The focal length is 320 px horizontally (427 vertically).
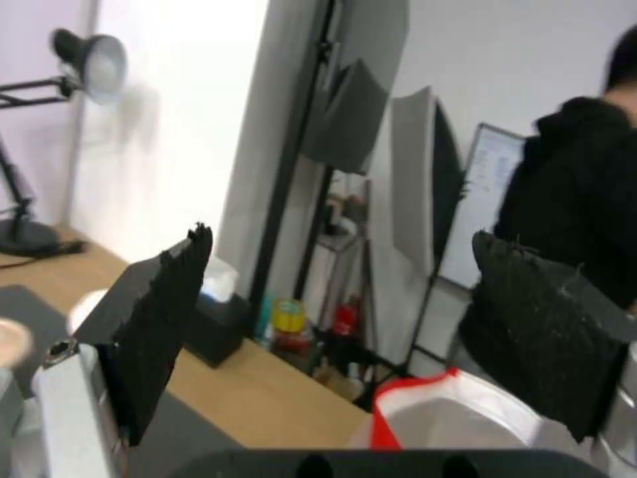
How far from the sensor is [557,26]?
93.37 inches

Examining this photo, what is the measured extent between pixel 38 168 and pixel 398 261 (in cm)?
241.2

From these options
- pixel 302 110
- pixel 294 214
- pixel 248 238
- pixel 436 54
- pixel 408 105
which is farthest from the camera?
pixel 436 54

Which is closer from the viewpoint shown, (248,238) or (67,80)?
(67,80)

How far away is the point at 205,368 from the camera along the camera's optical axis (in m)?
0.702

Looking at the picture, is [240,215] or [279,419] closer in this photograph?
[279,419]

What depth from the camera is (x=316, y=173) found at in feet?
4.513

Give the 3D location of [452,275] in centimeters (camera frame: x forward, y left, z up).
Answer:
(254.4, -106.1, -22.5)

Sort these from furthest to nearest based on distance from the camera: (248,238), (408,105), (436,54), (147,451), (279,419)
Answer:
(436,54), (408,105), (248,238), (279,419), (147,451)

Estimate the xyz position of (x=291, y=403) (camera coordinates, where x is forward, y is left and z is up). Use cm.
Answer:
(71.5, 6.0, -27.5)

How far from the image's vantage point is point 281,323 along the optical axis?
3.515ft

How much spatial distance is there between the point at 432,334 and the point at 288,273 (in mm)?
1822

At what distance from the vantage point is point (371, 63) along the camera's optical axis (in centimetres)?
118.3

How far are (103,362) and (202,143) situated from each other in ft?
2.782

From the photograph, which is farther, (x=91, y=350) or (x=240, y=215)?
(x=240, y=215)

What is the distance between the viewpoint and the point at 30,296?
2.209 feet

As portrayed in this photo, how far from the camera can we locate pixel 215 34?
2.683ft

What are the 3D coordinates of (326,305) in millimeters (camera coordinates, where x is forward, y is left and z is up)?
(2002, -46, -315)

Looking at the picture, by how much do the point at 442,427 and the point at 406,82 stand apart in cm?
269.0

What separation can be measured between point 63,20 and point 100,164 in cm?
31.9

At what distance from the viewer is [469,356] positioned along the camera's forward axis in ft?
3.079

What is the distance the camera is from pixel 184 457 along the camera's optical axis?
517 millimetres
